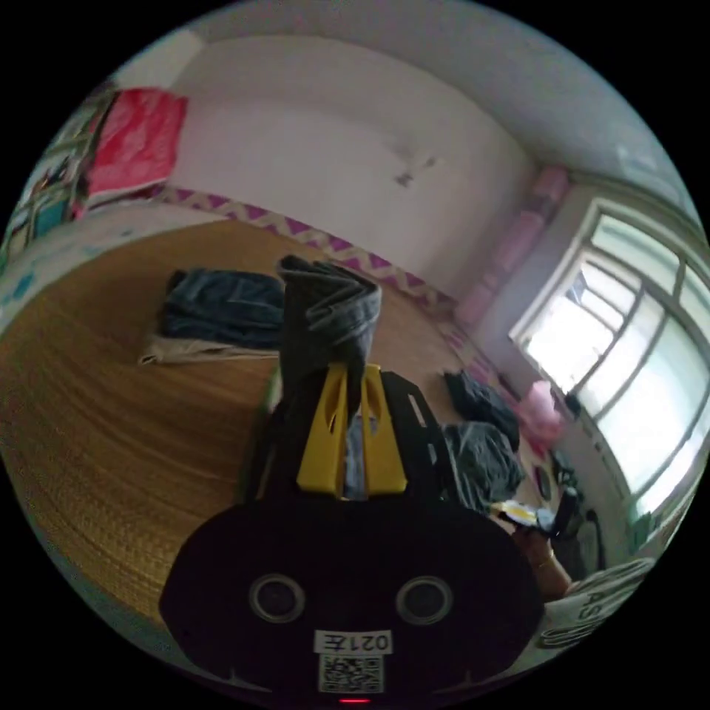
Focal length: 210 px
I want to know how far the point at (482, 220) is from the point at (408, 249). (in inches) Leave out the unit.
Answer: 37.3
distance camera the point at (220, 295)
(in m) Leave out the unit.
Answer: 0.503
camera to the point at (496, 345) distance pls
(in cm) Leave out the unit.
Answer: 183.5
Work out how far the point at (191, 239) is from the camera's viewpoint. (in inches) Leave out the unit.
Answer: 34.9
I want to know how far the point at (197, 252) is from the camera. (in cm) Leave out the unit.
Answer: 81.5
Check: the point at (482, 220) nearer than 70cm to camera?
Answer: no
